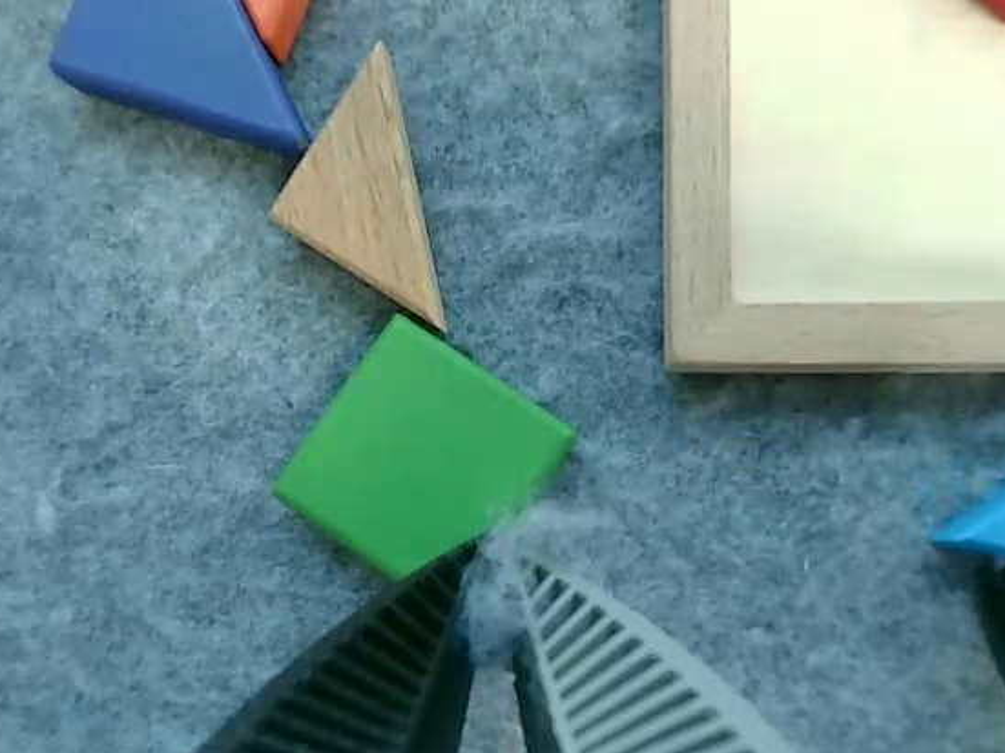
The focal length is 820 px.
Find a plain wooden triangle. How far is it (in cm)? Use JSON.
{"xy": [367, 192], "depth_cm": 13.4}
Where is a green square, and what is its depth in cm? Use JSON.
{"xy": [422, 447], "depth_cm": 12.9}
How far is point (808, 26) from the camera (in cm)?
13.9
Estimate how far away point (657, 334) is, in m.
0.138
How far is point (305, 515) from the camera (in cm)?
13.0
